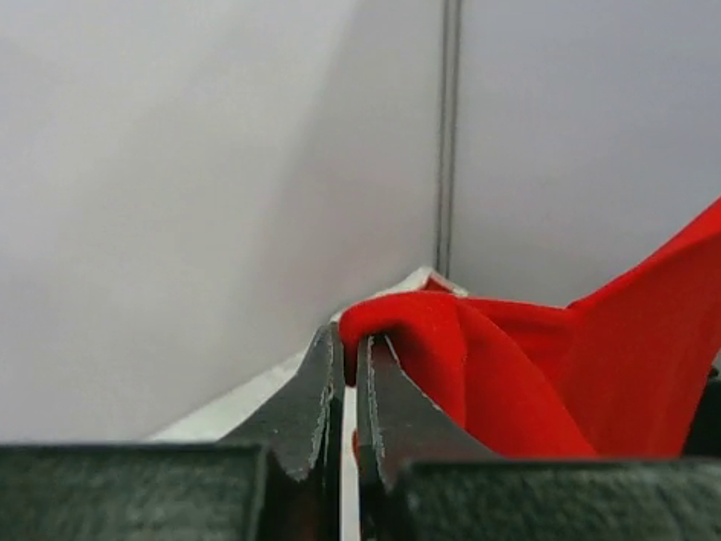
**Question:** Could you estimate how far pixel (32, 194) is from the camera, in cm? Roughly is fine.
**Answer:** Close to 71 centimetres.

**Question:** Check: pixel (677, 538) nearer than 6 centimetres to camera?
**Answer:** Yes

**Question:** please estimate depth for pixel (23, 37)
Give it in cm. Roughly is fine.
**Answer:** Depth: 64 centimetres.

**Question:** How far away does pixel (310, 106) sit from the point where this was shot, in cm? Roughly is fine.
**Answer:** I'd estimate 93 centimetres.

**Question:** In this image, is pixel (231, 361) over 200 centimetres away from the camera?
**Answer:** No

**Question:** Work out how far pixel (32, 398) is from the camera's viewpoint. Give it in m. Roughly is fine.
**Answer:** It's 0.81 metres away.

